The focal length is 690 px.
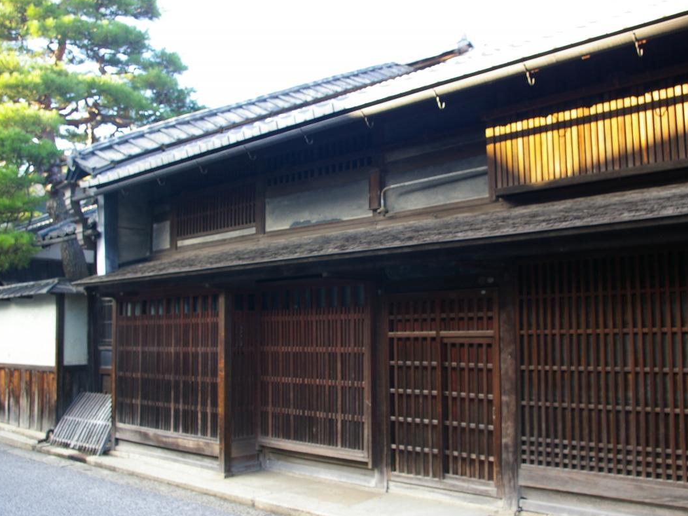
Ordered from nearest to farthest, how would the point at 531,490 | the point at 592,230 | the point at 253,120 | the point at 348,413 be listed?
the point at 592,230
the point at 531,490
the point at 348,413
the point at 253,120

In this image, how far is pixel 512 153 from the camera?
329 inches

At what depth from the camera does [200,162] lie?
38.2ft

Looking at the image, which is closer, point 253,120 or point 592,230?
point 592,230

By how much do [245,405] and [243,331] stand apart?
4.02ft

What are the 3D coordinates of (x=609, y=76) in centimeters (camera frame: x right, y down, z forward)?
(296, -203, 760)

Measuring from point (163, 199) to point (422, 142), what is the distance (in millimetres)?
6686

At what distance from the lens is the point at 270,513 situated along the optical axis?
9.12m

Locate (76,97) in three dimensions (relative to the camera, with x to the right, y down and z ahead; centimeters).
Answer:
(-698, -421, 1838)

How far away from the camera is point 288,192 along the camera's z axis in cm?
1146

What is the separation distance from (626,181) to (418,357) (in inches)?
138

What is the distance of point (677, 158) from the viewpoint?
23.1ft

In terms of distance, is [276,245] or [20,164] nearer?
[276,245]

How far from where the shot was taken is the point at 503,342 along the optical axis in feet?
27.0

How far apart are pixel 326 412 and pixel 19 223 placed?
13675mm

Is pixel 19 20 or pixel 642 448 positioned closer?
pixel 642 448

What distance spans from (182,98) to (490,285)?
1655 cm

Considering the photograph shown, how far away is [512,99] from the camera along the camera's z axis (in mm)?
8413

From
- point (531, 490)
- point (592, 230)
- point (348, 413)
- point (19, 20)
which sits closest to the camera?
point (592, 230)

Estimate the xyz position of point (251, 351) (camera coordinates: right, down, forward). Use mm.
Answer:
(-1551, 1571, 11607)

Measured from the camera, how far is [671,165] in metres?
7.03

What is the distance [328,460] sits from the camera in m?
10.3

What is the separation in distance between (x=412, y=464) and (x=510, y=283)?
9.24 feet
